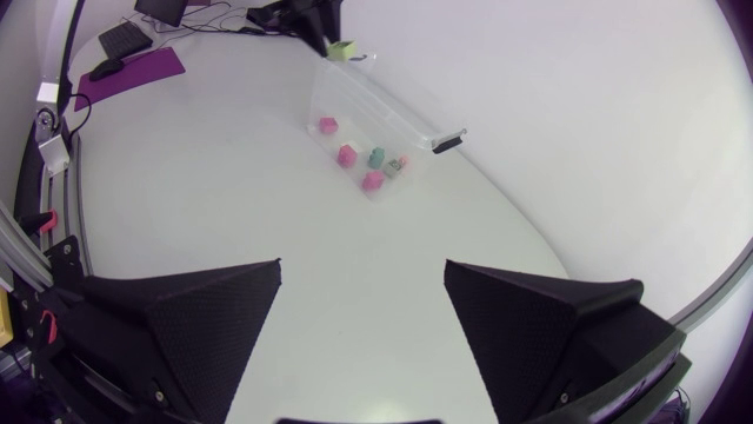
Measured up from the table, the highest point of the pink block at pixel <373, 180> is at 0.058 meters.
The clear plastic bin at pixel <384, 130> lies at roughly 0.394 meters from the camera.
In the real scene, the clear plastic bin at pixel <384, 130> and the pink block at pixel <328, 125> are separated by 0.140 meters, point to point.
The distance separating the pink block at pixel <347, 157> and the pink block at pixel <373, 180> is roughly 0.071 meters.
